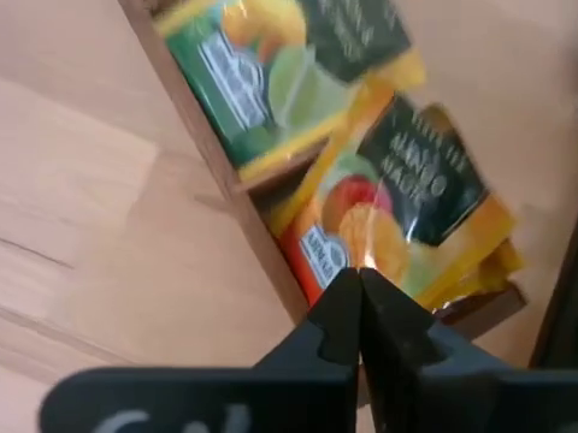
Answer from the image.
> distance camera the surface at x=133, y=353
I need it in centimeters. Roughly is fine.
approximately 19 centimeters
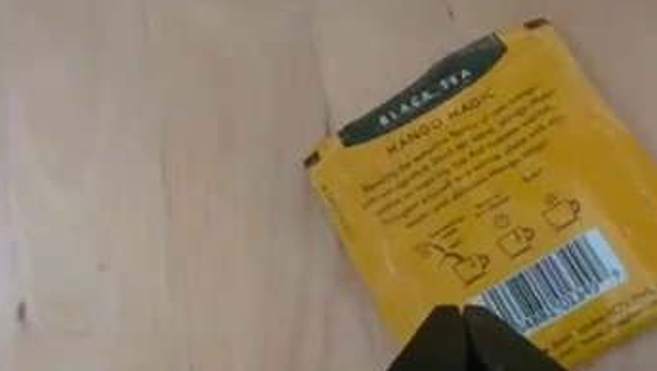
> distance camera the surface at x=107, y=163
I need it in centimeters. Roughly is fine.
approximately 17 centimeters
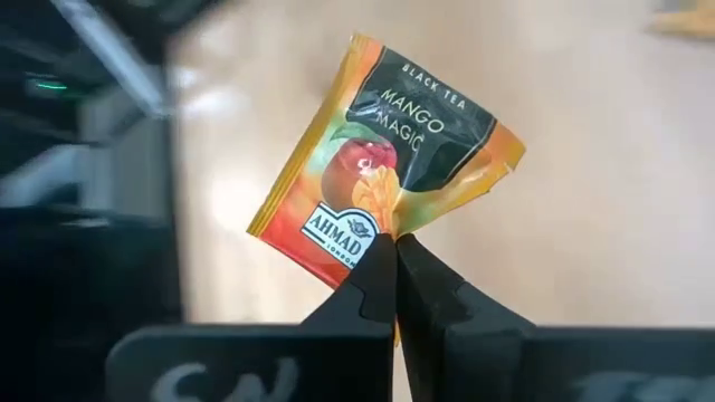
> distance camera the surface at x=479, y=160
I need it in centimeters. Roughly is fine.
approximately 10 centimeters
